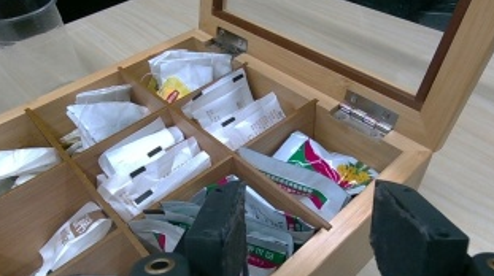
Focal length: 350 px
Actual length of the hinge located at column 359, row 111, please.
About 1.4 in.
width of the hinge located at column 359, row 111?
Around 0.7 in across.
